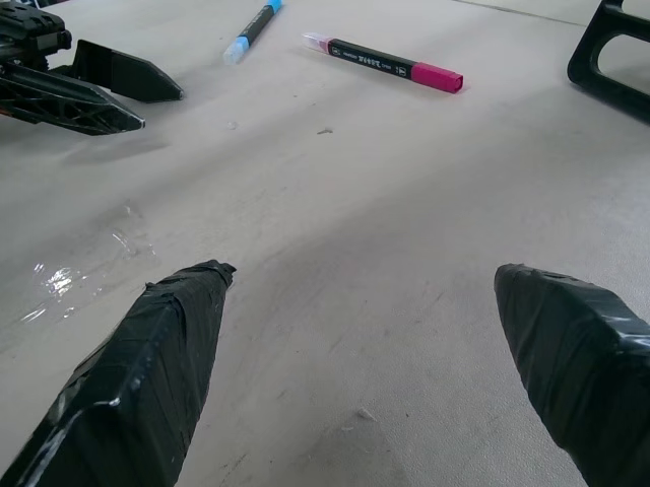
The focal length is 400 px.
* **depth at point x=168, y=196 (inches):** 7.9
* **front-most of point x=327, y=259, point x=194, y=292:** point x=194, y=292
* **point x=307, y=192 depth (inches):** 7.3
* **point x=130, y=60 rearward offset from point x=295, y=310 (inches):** 4.7
